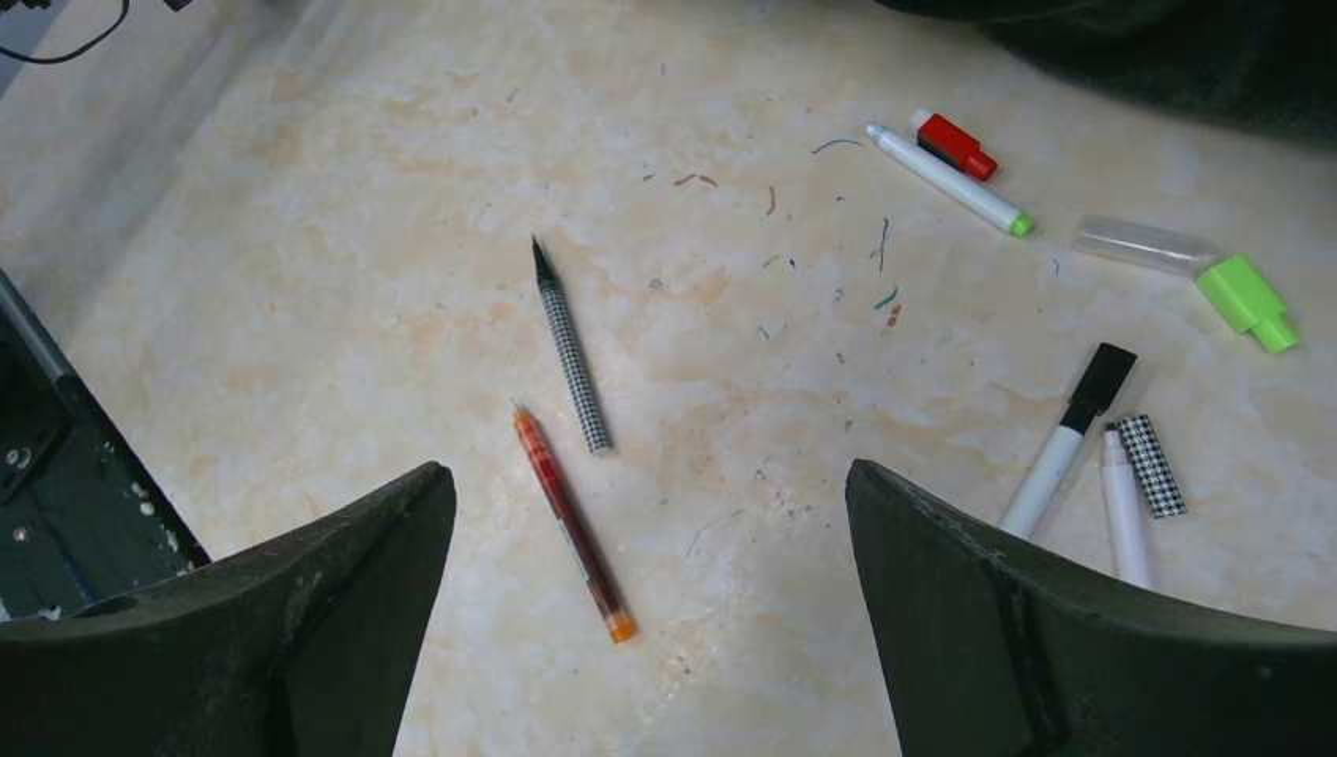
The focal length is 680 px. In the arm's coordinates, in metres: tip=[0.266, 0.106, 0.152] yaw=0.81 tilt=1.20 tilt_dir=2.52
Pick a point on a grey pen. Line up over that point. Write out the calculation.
Grey pen: at (554, 306)
Spot straight below the gripper: (769, 533)
Offset right in the image: about -0.099 m
Offset up in the image: about 0.109 m
Image right, in the arm's axes = (cos(yaw), sin(yaw)) = (cos(0.81), sin(0.81)) = (0.689, 0.724)
Image up, in the arm's axes = (-sin(yaw), cos(yaw)) = (-0.724, 0.689)
Move = offset right * image right + offset up * image up = -0.099 * (0.689, 0.724) + 0.109 * (-0.724, 0.689) = (-0.147, 0.003) m
Target = tip + move = (0.266, 0.106) + (-0.147, 0.003) = (0.119, 0.109) m
Length of the move = sqrt((-0.147)^2 + 0.003^2) = 0.147 m
Lined up to begin with (within 0.02 m)? 0.147 >= 0.02, so no
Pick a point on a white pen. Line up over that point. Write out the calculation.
White pen: at (912, 156)
Spot straight below the gripper: (769, 533)
Offset right in the image: about 0.070 m
Offset up in the image: about 0.152 m
Image right, in the arm's axes = (cos(yaw), sin(yaw)) = (cos(0.81), sin(0.81)) = (0.689, 0.724)
Image up, in the arm's axes = (-sin(yaw), cos(yaw)) = (-0.724, 0.689)
Move = offset right * image right + offset up * image up = 0.070 * (0.689, 0.724) + 0.152 * (-0.724, 0.689) = (-0.062, 0.155) m
Target = tip + move = (0.266, 0.106) + (-0.062, 0.155) = (0.204, 0.261) m
Length of the move = sqrt((-0.062)^2 + 0.155^2) = 0.167 m
Lined up to begin with (within 0.02 m)? 0.167 >= 0.02, so no
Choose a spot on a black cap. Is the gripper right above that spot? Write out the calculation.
Black cap: at (1112, 363)
Spot straight below the gripper: (769, 533)
Offset right in the image: about 0.127 m
Offset up in the image: about 0.053 m
Image right, in the arm's axes = (cos(yaw), sin(yaw)) = (cos(0.81), sin(0.81)) = (0.689, 0.724)
Image up, in the arm's axes = (-sin(yaw), cos(yaw)) = (-0.724, 0.689)
Move = offset right * image right + offset up * image up = 0.127 * (0.689, 0.724) + 0.053 * (-0.724, 0.689) = (0.049, 0.128) m
Target = tip + move = (0.266, 0.106) + (0.049, 0.128) = (0.315, 0.234) m
Length of the move = sqrt(0.049^2 + 0.128^2) = 0.137 m
Lined up (within 0.02 m)? 0.137 >= 0.02, so no
